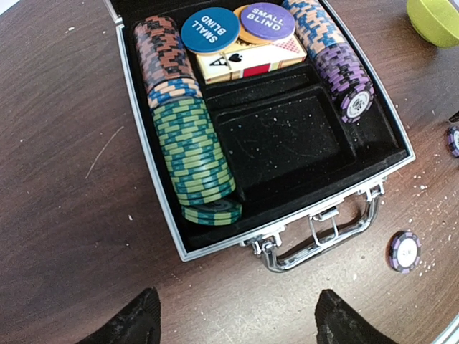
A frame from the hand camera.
Question: Zoomed in at the top of this image and scrolling down, which of the metal handle or the blue button near (211, 30) comes into view first?
Answer: the blue button

Question: Suppose the image is mirrored top-to-bottom; is the metal handle then positioned lower in it than the blue button near (211, 30)?
Answer: no

